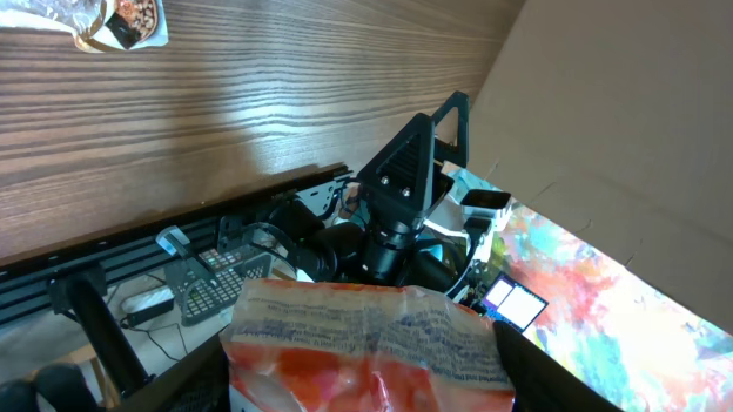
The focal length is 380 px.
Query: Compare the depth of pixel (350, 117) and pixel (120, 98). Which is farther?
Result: Pixel (350, 117).
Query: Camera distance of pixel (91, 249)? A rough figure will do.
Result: 0.37 m.
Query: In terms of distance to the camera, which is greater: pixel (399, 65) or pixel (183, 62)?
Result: Pixel (399, 65).
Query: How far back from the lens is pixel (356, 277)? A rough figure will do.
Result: 0.44 m.
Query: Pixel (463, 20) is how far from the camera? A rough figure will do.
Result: 0.62 m.
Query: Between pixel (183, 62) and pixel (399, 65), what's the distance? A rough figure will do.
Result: 0.33 m.
